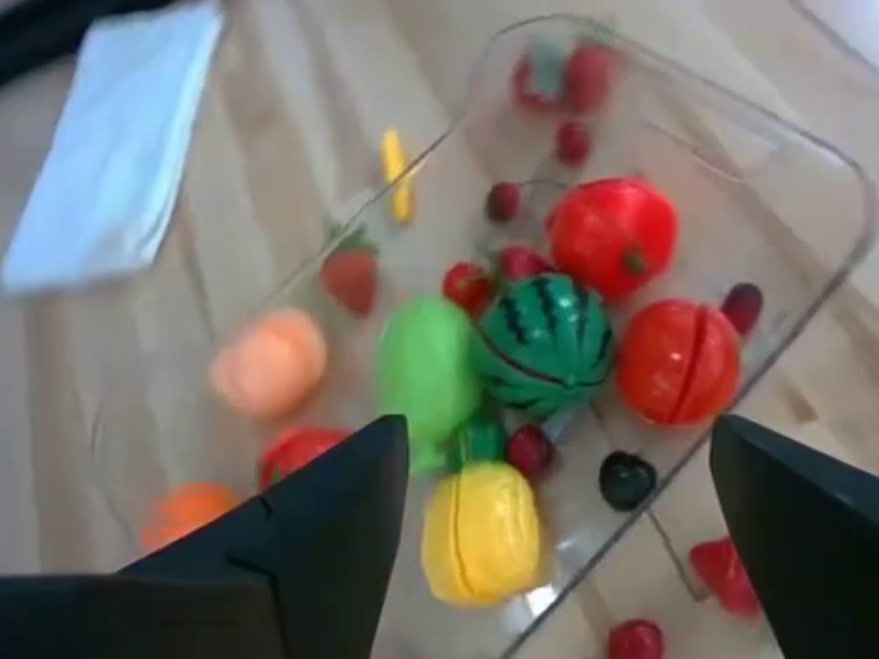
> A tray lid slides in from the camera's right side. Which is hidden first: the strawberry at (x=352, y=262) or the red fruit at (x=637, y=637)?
The red fruit
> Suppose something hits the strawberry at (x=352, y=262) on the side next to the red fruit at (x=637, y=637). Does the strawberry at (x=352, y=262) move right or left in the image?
Left
